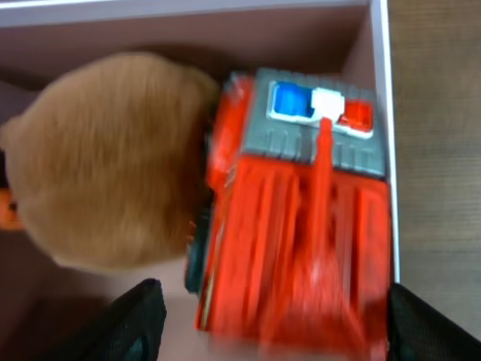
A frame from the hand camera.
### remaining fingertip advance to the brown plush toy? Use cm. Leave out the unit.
4.4

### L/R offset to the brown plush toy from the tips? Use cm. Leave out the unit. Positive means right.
-6.3

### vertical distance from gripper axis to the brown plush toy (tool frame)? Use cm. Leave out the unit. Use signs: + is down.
-3.0

